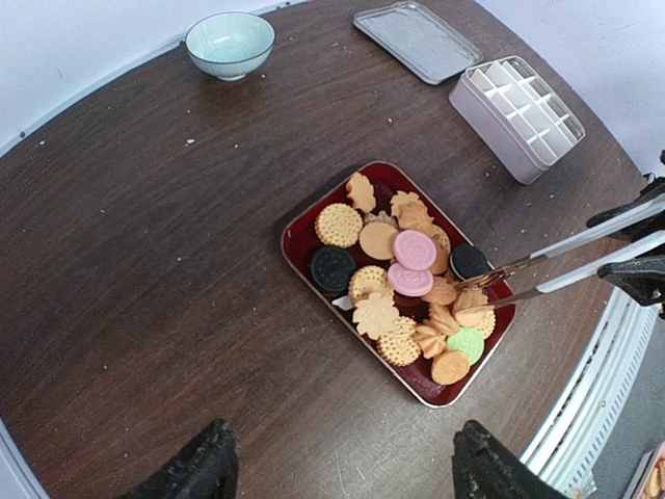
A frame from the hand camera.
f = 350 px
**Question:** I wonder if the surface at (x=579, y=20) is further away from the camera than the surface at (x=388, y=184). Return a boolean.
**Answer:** true

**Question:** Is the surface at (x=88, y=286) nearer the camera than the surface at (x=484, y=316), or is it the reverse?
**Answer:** the surface at (x=88, y=286)

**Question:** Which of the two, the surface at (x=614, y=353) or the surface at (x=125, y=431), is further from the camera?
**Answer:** the surface at (x=614, y=353)

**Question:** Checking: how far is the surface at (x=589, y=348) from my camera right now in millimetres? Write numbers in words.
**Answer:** three hundred ninety-four millimetres

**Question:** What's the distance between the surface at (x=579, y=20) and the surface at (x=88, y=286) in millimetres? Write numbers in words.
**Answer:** nine hundred seventy-seven millimetres

